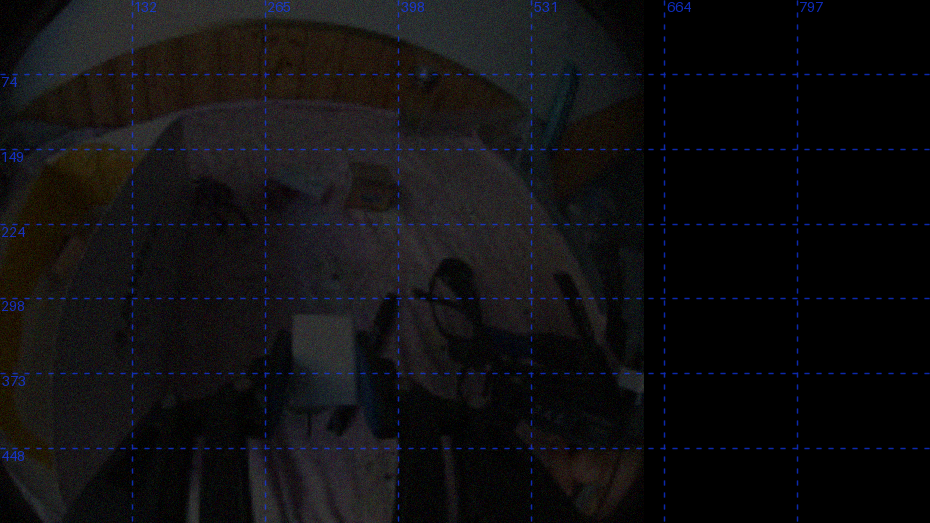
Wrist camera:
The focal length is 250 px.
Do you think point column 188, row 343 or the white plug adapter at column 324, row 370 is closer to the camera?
white plug adapter at column 324, row 370
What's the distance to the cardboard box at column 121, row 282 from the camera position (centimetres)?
11.0
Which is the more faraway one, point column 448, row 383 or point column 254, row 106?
point column 254, row 106
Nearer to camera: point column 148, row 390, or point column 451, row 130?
point column 148, row 390
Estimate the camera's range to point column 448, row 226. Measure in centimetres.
31.4
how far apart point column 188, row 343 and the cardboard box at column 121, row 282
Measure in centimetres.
8.9
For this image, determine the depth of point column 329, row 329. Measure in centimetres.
10.8
